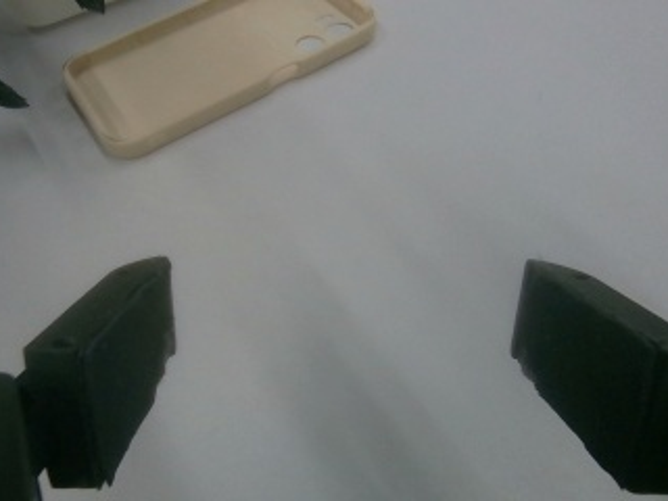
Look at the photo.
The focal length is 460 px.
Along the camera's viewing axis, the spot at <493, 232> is 0.206 meters out.
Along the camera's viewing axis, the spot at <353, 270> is 0.194 meters out.
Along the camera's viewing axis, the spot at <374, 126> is 0.235 meters out.
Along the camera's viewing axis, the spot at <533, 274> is 0.095 meters out.
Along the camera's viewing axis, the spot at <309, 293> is 0.188 meters out.
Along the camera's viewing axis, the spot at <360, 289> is 0.190 meters out.
